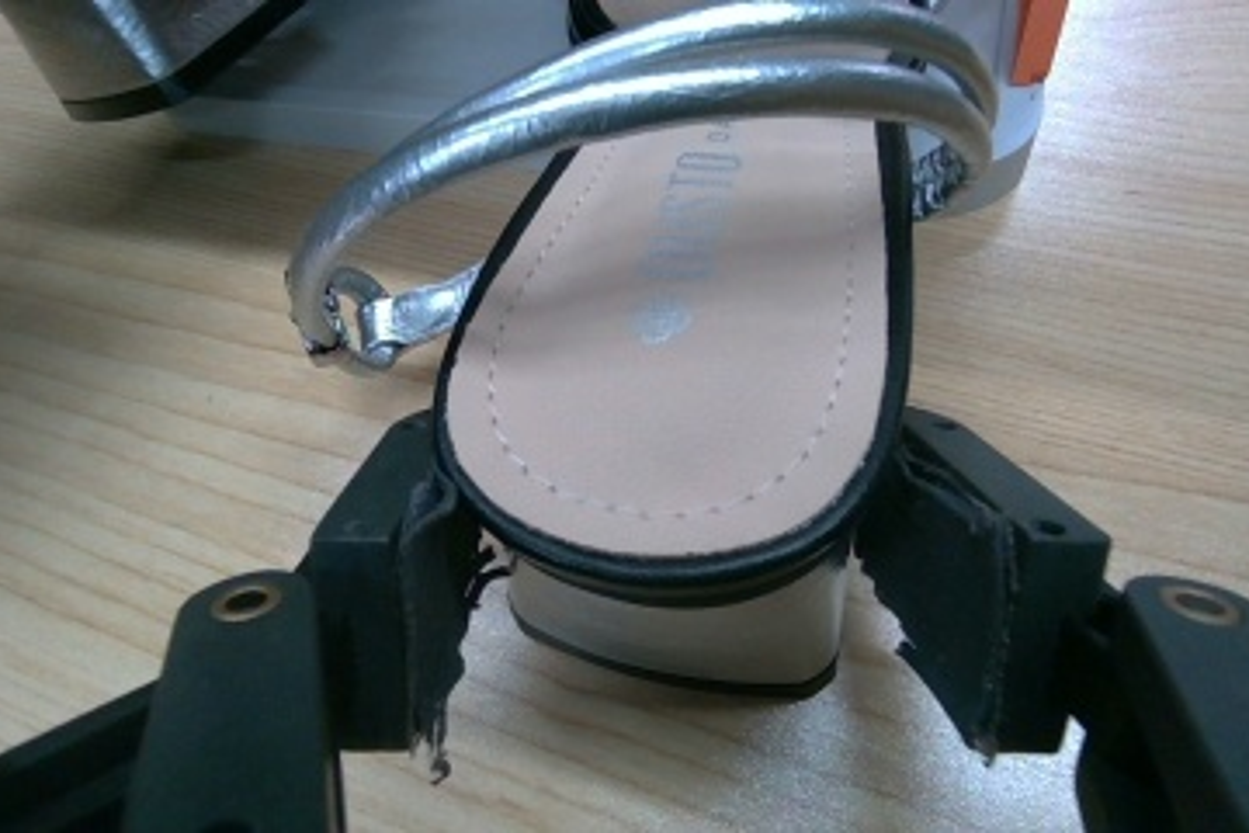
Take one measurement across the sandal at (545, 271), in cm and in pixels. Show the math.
Real size ≈ 5.9 cm
Opposite edges: (327, 205), (904, 381)
Size in the image = √((904 - 327)² + (381 - 205)²) = 603 px
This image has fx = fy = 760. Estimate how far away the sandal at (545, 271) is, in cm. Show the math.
Distance = focal length × real size / size in the image = 760 × 5.9 / 603 = 7.4 cm
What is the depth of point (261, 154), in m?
0.207
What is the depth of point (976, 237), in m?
0.154
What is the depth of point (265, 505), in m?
0.143
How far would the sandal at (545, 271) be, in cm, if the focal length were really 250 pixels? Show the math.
Distance = focal length × real size / size in the image = 250 × 5.9 / 603 = 2.4 cm
